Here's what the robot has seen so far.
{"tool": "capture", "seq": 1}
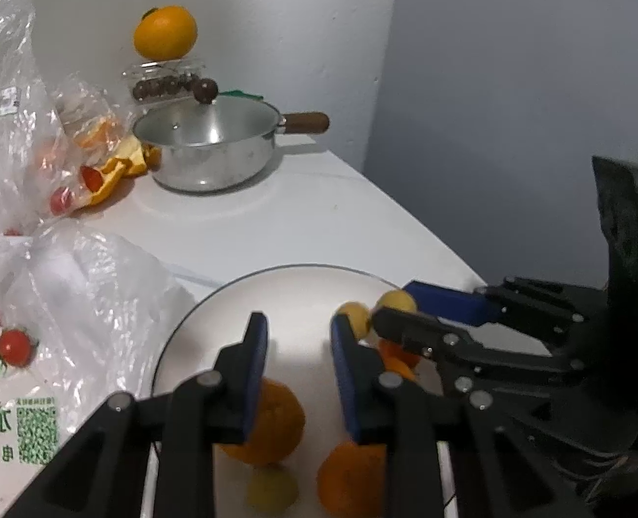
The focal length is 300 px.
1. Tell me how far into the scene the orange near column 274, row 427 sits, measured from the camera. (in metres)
The depth is 0.112 m.
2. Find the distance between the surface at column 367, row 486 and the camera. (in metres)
0.096 m or so.
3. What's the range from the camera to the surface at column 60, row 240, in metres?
About 0.127 m.
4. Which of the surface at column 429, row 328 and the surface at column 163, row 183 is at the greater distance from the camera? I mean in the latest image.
The more distant is the surface at column 163, row 183.
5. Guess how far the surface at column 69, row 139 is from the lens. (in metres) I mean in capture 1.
0.209 m or so.
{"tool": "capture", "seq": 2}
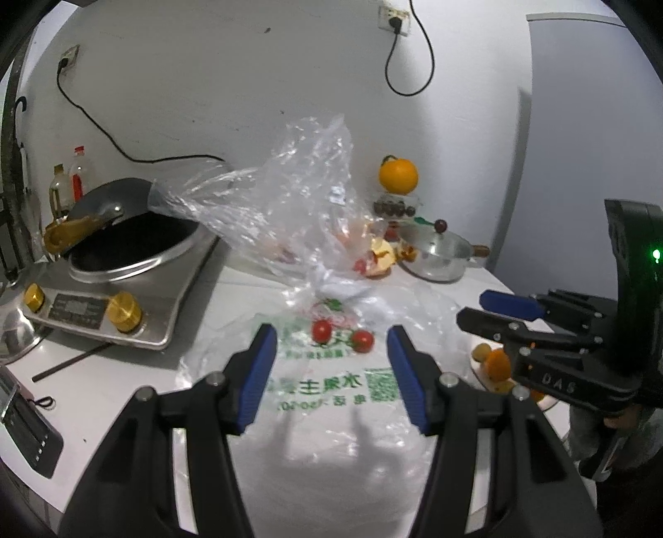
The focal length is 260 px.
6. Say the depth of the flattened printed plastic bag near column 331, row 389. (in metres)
About 0.255 m.
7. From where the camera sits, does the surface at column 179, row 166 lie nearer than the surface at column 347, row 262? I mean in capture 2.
no
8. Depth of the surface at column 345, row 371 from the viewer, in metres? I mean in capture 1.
Somewhere near 0.089 m.
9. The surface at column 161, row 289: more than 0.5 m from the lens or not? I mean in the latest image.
no
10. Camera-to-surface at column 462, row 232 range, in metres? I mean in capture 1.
Around 0.532 m.
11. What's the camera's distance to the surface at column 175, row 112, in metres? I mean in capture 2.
About 0.456 m.
